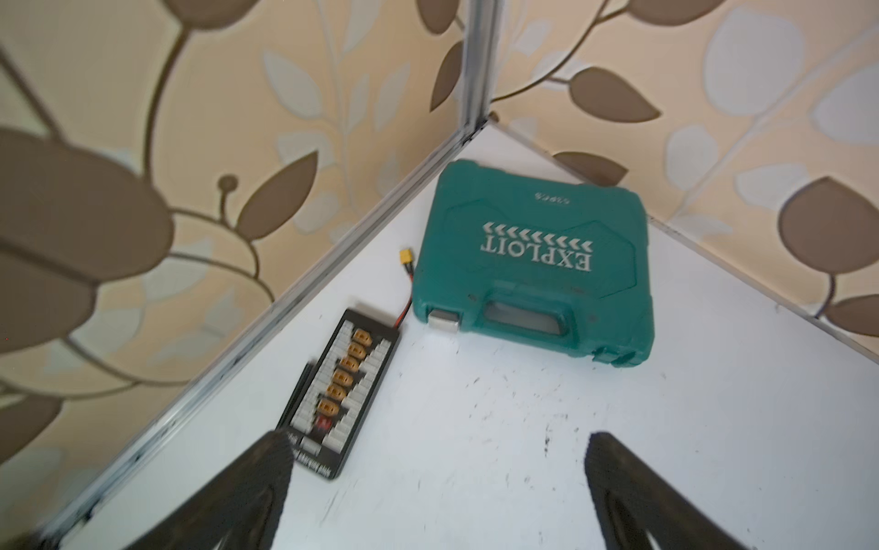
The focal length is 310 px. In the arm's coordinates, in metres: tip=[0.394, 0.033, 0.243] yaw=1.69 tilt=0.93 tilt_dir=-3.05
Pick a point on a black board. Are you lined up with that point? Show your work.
Black board: at (342, 380)
Spot straight below the gripper: (429, 441)
Error right in the picture ≈ -0.087 m
Error up in the picture ≈ 0.052 m
Picture right, in the arm's axes = (cos(yaw), sin(yaw)) = (cos(1.69), sin(1.69)) = (-0.119, 0.993)
Picture up, in the arm's axes = (-sin(yaw), cos(yaw)) = (-0.993, -0.119)
Move = error right * picture right + error up * picture up = -0.087 * (-0.119, 0.993) + 0.052 * (-0.993, -0.119) = (-0.041, -0.093) m
Target = tip + move = (0.394, 0.033) + (-0.041, -0.093) = (0.353, -0.060) m
Length of the move = sqrt((-0.041)^2 + (-0.093)^2) = 0.102 m
Lined up (within 0.02 m)? 0.102 >= 0.02, so no
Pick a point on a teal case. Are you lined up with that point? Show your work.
Teal case: at (533, 256)
Spot straight below the gripper: (429, 441)
Error right in the picture ≈ 0.108 m
Error up in the picture ≈ 0.162 m
Picture right, in the arm's axes = (cos(yaw), sin(yaw)) = (cos(1.69), sin(1.69)) = (-0.119, 0.993)
Picture up, in the arm's axes = (-sin(yaw), cos(yaw)) = (-0.993, -0.119)
Move = error right * picture right + error up * picture up = 0.108 * (-0.119, 0.993) + 0.162 * (-0.993, -0.119) = (-0.174, 0.088) m
Target = tip + move = (0.394, 0.033) + (-0.174, 0.088) = (0.220, 0.121) m
Length of the move = sqrt((-0.174)^2 + 0.088^2) = 0.195 m
Lined up (within 0.02 m)? 0.195 >= 0.02, so no
